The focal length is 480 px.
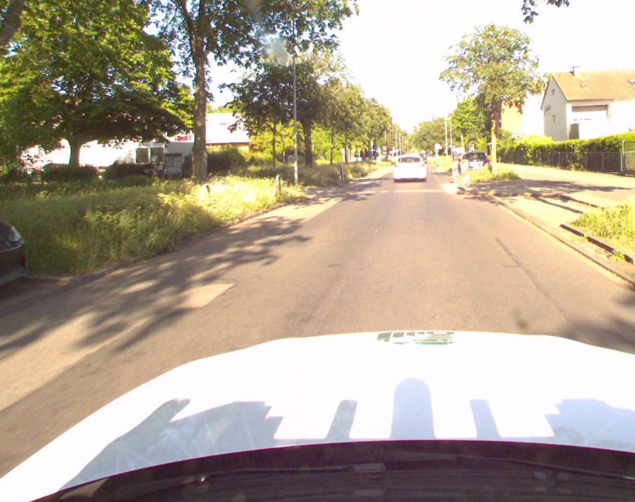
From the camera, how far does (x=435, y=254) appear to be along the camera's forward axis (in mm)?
7065

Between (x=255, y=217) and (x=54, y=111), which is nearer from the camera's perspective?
(x=255, y=217)

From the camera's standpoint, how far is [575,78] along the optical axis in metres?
41.2

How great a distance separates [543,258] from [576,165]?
23.5 meters

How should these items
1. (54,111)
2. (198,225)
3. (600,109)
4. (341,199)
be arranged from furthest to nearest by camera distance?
(600,109), (54,111), (341,199), (198,225)

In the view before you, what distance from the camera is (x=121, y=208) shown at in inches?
378

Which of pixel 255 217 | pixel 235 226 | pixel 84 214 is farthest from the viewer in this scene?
pixel 255 217

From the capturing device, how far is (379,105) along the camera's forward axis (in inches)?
2568

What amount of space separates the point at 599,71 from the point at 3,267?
1987 inches

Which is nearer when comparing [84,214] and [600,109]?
[84,214]

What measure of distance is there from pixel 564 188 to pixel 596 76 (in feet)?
113

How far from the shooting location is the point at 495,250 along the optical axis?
723cm

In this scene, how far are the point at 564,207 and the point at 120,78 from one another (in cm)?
2296

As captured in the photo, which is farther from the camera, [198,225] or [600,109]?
[600,109]

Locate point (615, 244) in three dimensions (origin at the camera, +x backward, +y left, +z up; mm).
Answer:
(-6557, -4437, 29)

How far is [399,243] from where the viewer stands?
8.07 metres

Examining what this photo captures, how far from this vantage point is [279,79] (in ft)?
82.6

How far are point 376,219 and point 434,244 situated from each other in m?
3.33

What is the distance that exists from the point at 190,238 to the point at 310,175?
1512cm

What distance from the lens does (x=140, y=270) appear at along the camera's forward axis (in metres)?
7.67

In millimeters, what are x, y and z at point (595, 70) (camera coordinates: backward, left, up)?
(-41689, -28006, 17460)

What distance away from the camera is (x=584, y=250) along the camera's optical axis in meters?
6.87

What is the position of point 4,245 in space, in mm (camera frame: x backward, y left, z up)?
(-6302, 3466, 144)
